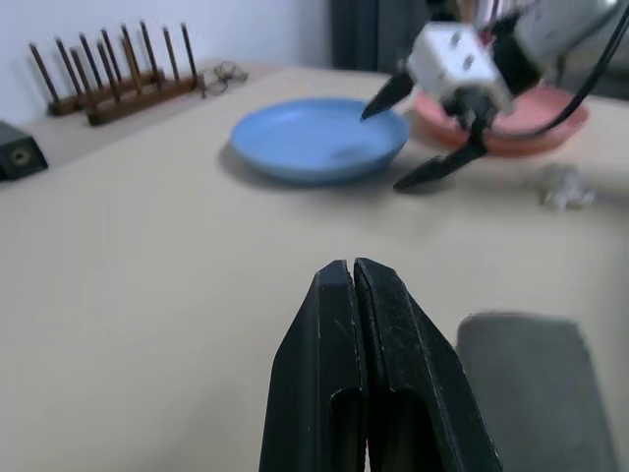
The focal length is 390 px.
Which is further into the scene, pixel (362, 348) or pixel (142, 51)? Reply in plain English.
Pixel (142, 51) is more distant.
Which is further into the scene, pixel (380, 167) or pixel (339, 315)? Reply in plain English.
Pixel (380, 167) is more distant.
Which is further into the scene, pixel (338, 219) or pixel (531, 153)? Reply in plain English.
Pixel (531, 153) is more distant.
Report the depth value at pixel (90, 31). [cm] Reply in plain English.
Roughly 60.1 centimetres.
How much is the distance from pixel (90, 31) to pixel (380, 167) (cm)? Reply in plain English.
Somewhere around 54.4 centimetres.
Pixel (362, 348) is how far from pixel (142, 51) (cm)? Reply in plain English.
Just about 77.1 centimetres.
